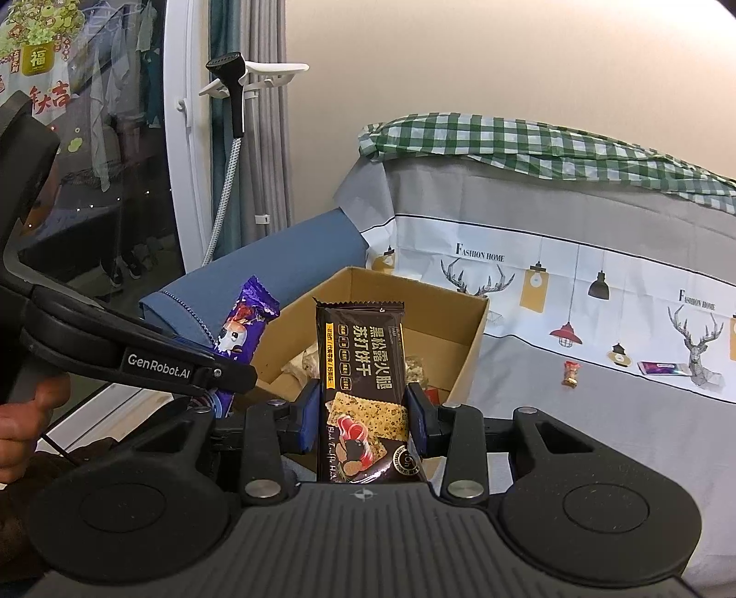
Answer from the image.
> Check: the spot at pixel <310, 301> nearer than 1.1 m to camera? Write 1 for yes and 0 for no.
1
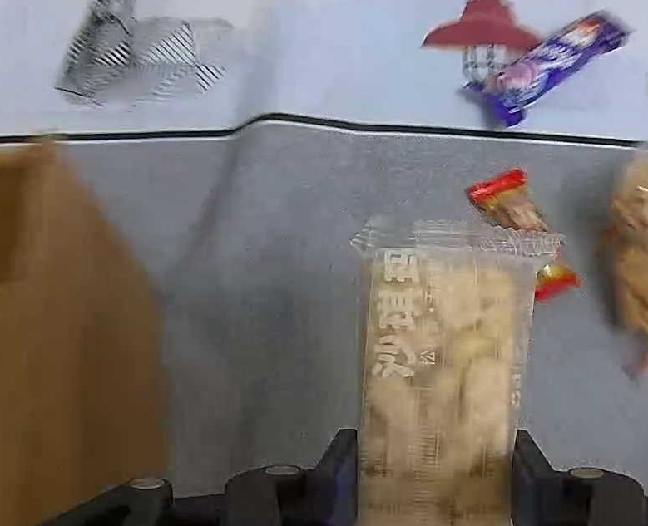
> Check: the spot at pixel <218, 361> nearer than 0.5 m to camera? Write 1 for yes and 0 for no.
1
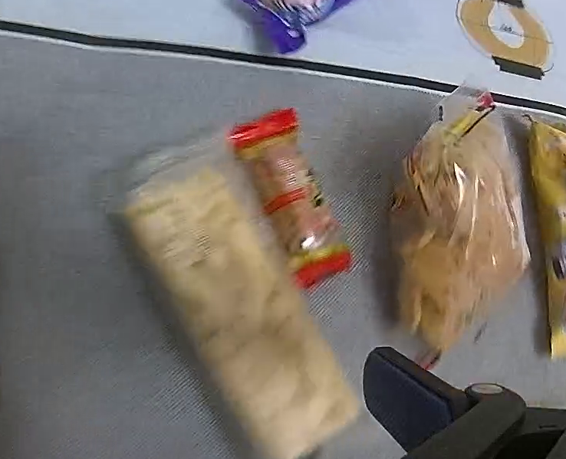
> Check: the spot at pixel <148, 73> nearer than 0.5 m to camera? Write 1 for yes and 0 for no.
1
